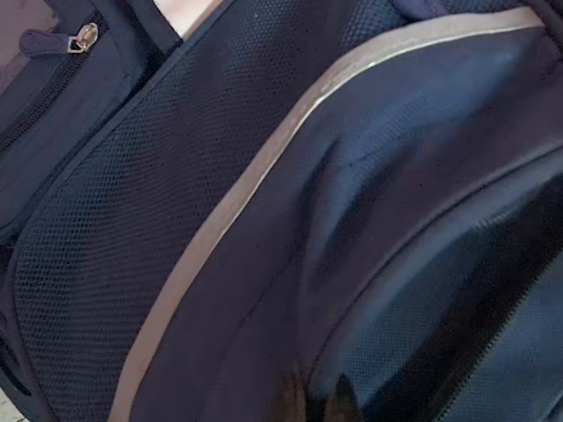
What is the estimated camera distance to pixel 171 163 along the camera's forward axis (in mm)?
200

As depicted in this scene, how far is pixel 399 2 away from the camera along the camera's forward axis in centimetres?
16.8

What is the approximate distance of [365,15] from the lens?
0.168m

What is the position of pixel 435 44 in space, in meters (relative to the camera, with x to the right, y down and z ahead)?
(0.051, -0.052, 0.147)

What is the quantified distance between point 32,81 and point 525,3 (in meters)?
0.232

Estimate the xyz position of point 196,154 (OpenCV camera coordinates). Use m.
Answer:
(-0.035, -0.023, 0.195)

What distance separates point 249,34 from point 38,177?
0.395ft

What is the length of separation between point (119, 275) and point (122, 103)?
7.3 cm

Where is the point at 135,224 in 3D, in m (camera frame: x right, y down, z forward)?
(-0.060, 0.004, 0.202)

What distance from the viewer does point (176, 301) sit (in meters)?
0.158

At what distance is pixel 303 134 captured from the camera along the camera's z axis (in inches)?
5.56

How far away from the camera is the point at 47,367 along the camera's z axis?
0.213 m

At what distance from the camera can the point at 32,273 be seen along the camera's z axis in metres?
0.218

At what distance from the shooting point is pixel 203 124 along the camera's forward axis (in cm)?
19.6

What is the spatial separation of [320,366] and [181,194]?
0.113 m

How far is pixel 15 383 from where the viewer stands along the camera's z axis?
264mm
